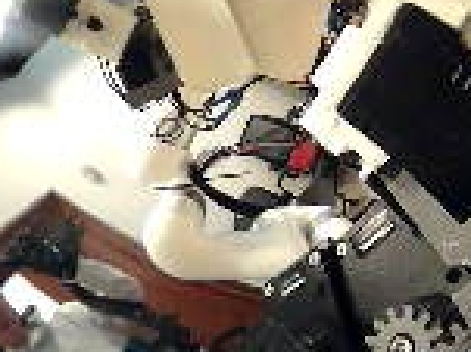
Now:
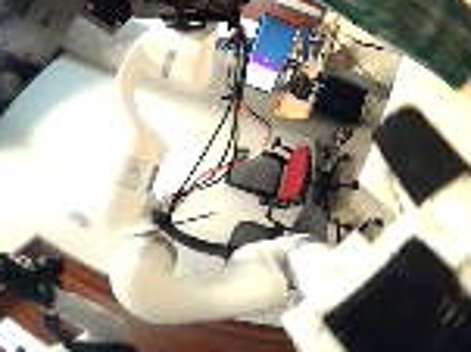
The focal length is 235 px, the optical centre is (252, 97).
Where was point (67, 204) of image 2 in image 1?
[83, 158]
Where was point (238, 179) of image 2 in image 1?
[251, 144]
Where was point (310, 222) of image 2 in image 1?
[317, 193]
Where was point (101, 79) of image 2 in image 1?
hidden
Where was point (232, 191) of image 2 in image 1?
[244, 156]
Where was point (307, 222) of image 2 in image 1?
[314, 193]
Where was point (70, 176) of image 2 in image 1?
[86, 131]
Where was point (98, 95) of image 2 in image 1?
hidden
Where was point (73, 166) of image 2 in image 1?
[90, 122]
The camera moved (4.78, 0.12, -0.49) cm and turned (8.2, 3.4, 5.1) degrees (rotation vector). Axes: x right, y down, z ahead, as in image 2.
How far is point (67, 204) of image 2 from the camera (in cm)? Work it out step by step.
In image 1: (83, 158)
Lens distortion: too large to triangulate
Depth by eye ≈ 141.1 cm
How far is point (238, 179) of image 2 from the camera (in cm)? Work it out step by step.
In image 1: (251, 144)
Lens distortion: small
Without the rotation = (251, 144) rotated by (-8.2, -3.4, -5.1) degrees = (243, 181)
Parallax in x = 243 - 238 = 5 px, too small to triangulate
Depth by eye ≈ 214.5 cm
